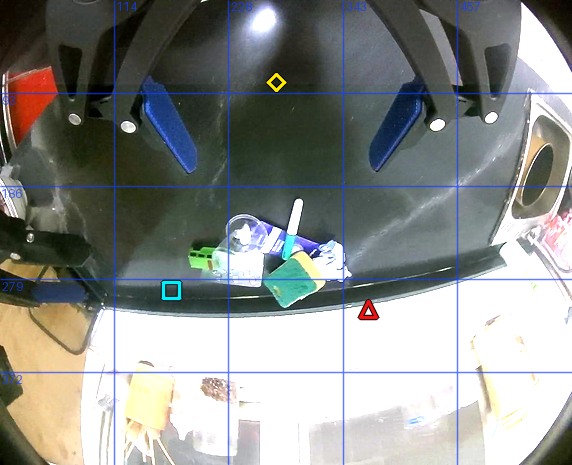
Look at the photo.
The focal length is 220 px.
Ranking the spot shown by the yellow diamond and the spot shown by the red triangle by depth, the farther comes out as the spot shown by the red triangle.
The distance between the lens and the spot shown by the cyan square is 44.2 cm.
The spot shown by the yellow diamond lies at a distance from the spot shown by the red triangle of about 42.4 cm.
